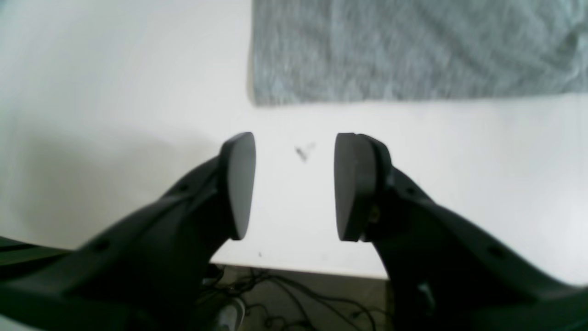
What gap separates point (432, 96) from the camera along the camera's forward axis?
0.642 ft

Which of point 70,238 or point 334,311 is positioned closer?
point 70,238

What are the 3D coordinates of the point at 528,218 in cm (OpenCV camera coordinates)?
(16.6, 3.6, 17.8)

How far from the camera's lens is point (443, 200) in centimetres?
19.0

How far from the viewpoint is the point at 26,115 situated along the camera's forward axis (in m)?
0.281

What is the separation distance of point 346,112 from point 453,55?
3.68 inches

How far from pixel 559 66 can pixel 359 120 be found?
0.150 m

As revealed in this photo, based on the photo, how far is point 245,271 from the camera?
101.7 centimetres

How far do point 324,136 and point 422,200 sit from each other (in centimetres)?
14.3

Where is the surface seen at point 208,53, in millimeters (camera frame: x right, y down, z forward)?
(-88, -111, 242)

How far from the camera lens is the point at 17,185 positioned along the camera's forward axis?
0.904ft

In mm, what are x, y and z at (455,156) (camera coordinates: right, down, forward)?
(120, -9, 191)

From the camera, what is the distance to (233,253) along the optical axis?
0.224m

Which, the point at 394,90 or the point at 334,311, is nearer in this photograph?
the point at 394,90

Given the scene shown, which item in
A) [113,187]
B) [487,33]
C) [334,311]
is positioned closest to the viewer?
[487,33]

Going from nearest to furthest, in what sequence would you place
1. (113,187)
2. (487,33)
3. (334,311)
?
(487,33), (113,187), (334,311)

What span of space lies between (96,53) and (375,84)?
0.296m

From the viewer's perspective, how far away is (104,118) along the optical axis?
0.259 m

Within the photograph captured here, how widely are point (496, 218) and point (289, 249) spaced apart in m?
0.159

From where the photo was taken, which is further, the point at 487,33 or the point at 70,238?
the point at 70,238

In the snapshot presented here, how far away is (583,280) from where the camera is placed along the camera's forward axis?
169 millimetres

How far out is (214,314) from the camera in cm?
98.6

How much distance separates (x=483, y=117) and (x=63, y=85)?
41.4 cm
